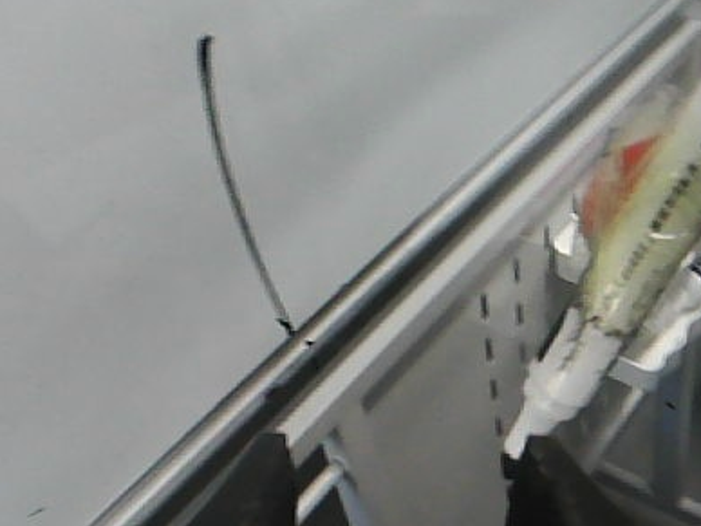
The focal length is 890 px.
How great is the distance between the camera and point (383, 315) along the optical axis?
19.85 inches

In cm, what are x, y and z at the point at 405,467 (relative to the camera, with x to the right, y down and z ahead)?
(3.5, 13.0, 57.1)

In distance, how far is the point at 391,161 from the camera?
455 mm

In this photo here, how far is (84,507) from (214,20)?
198 mm

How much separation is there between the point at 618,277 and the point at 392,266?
0.308m

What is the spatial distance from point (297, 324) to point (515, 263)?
22.9 centimetres

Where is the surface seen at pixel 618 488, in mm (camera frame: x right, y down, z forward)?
(373, 313, 1228)

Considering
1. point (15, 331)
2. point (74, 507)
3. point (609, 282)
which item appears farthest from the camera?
point (74, 507)

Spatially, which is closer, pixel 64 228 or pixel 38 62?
pixel 38 62

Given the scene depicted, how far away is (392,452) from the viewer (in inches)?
21.75

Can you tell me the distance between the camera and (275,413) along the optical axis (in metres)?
0.447

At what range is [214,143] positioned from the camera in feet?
1.180

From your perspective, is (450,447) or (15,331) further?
(450,447)

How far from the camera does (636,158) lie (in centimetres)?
17.1

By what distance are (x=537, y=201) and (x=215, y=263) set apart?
0.284 meters

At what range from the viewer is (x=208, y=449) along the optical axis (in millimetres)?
408

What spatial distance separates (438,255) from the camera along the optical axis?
53.0 cm

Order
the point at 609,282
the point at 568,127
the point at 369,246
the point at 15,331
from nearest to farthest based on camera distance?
the point at 609,282 < the point at 15,331 < the point at 369,246 < the point at 568,127

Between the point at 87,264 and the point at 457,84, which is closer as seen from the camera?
the point at 87,264

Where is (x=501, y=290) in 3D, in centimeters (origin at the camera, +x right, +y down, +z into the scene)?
(10.4, 1.9, 60.8)

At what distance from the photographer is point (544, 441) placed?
0.409ft

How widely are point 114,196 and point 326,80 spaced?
115 mm

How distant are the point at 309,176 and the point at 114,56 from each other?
0.119 metres
